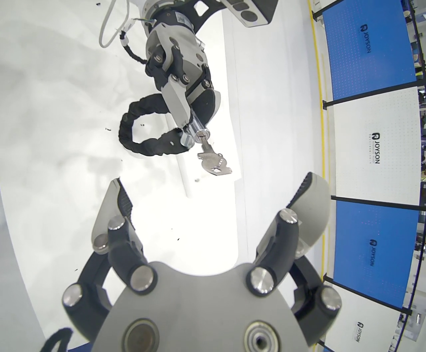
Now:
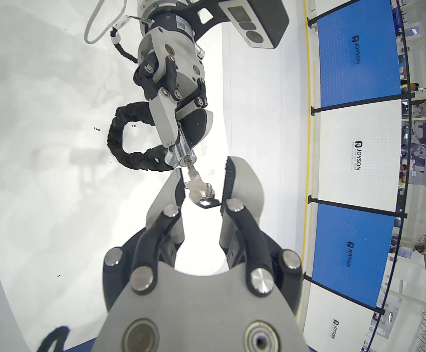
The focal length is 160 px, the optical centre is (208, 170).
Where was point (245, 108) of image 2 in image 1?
[253, 106]
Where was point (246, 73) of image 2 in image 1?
[252, 71]
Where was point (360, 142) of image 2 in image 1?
[377, 134]
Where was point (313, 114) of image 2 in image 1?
[325, 107]
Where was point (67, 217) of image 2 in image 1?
[84, 214]
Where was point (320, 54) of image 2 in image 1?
[328, 47]
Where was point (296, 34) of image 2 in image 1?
[301, 29]
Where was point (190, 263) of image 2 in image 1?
[203, 260]
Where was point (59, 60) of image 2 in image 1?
[72, 67]
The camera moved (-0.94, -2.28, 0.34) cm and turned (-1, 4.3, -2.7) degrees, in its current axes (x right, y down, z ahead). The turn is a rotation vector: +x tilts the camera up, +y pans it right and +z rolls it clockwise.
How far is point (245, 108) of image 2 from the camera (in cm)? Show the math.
In image 1: (253, 106)
Lens distortion: small
Corrected for the turn = (253, 106) rotated by (1, -4.3, 2.7) degrees = (244, 106)
Shift in y = 106 - 108 = -2 px, too small to triangulate
Estimated depth: about 159.0 cm
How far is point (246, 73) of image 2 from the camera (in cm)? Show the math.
In image 1: (252, 71)
Lens distortion: small
Corrected for the turn = (252, 71) rotated by (1, -4.3, 2.7) degrees = (244, 71)
Shift in x = 244 - 246 = -2 px, too small to triangulate
Estimated depth: about 156.5 cm
